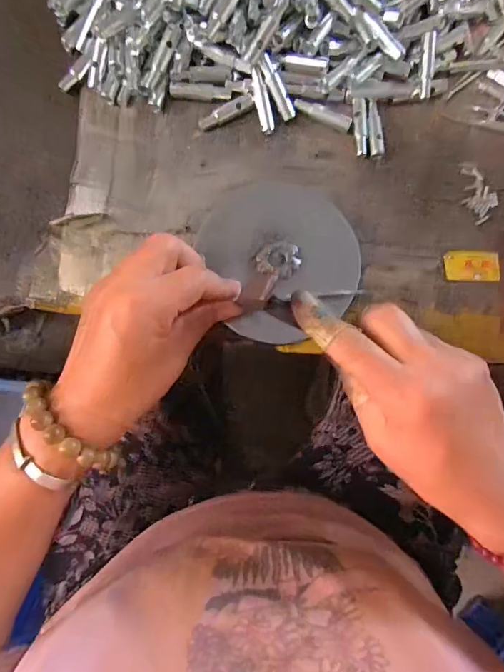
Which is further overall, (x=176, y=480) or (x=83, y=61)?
(x=176, y=480)

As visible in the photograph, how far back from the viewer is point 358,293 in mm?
315

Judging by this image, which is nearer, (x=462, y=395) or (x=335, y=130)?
(x=462, y=395)

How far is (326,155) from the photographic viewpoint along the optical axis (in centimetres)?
33.7

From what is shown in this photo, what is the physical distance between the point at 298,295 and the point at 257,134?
175 millimetres

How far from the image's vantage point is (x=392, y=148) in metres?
0.342

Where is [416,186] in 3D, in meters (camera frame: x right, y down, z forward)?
(0.139, -0.126, 0.337)

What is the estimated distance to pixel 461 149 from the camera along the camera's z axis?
1.139ft

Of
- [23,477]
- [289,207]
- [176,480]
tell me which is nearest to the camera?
[23,477]

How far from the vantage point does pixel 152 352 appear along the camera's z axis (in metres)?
0.247

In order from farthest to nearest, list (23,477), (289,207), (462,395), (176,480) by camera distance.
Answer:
(176,480) > (289,207) > (23,477) > (462,395)

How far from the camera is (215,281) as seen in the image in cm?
27.0

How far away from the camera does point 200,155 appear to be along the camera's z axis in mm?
336

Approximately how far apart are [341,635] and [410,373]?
0.161 meters

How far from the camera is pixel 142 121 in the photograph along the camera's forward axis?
34.4 centimetres

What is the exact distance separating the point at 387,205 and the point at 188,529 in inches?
13.12

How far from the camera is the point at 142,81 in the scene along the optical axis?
338mm

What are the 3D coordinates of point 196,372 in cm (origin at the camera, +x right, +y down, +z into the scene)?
(-6.0, 4.0, 44.5)

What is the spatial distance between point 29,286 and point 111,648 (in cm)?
24.6

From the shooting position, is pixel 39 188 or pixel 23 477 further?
pixel 39 188

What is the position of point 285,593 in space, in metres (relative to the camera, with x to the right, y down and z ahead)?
(0.023, 0.170, 0.266)

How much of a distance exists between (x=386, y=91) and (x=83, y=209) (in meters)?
0.275
